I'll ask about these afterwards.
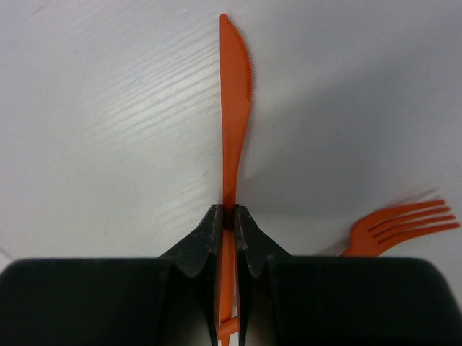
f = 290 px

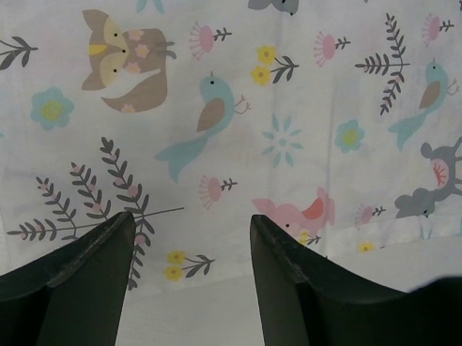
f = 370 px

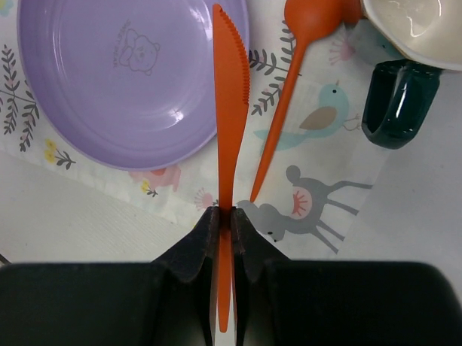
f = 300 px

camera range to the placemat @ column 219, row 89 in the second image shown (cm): 26.1
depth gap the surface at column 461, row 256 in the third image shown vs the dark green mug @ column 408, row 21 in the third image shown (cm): 3.3
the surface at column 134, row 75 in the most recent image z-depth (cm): 25.0
